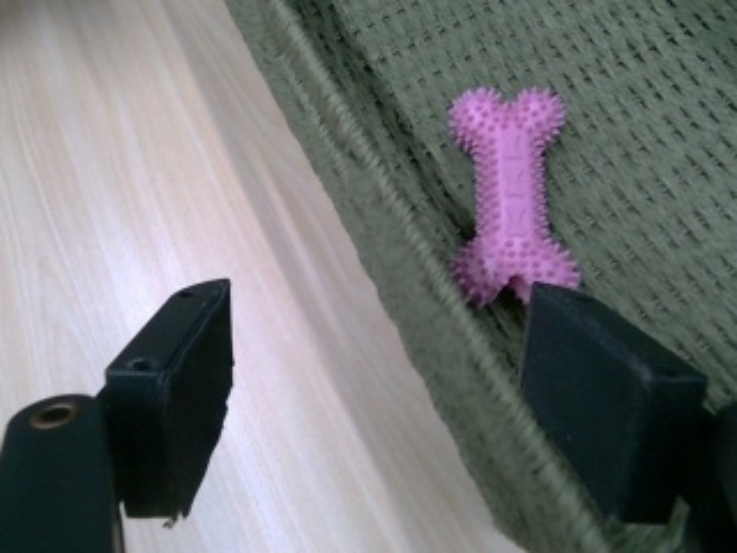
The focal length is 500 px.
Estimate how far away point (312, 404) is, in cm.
25.7
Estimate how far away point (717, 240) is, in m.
0.25
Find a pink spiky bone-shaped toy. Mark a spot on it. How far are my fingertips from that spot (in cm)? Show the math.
Where the fingertips would meet: pixel (368, 305), depth ~ 11.2 cm
Pink spiky bone-shaped toy: pixel (503, 132), depth ~ 25.2 cm
Forward = object depth - fingertip depth = 25.2 - 11.2 = 14.0 cm
Right of the fingertips ~ 7.9 cm
Down from the fingertips ~ -7.9 cm
Distance = sqrt(forward**2 + right**2 + down**2) = sqrt(14.0**2 + 7.9**2 + (-7.9)**2) = 17.9 cm
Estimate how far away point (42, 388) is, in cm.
27.9
